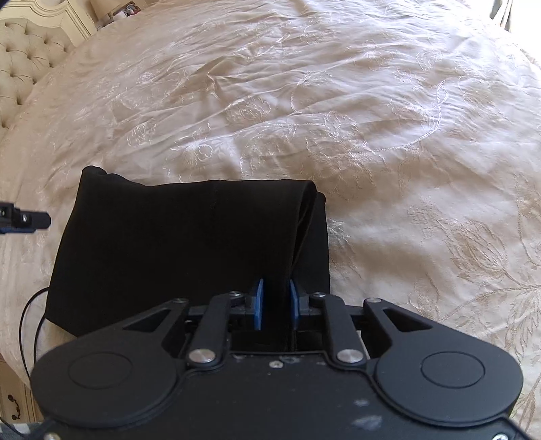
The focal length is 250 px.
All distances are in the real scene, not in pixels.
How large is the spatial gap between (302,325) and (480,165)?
0.219 m

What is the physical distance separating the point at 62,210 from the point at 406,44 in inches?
23.54

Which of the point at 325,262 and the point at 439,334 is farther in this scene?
the point at 325,262

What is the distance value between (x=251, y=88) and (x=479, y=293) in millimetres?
327

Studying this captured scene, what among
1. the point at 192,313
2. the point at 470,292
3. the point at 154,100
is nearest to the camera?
the point at 192,313

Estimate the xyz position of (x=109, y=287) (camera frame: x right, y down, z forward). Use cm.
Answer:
(-14.6, 5.5, 17.7)

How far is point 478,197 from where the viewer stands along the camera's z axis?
6.60 inches

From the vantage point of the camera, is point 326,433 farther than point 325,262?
No

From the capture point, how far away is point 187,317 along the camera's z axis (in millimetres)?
83

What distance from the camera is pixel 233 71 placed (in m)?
0.315

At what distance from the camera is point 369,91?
238mm

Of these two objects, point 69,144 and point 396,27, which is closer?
point 396,27

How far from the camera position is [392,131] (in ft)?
0.689

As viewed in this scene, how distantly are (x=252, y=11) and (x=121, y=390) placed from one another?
65.5cm

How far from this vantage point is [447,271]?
153 mm

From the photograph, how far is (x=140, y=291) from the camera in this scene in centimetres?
17.0

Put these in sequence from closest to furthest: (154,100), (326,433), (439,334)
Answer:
1. (326,433)
2. (439,334)
3. (154,100)

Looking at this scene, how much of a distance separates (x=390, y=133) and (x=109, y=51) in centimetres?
110.0

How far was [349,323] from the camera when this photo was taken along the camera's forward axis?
7.3cm

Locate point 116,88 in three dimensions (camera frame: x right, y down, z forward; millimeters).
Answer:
(-362, -301, 416)

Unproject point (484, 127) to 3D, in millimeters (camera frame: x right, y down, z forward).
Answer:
(222, -104, 191)

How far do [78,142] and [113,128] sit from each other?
0.361 feet

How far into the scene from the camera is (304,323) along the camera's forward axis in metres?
0.096
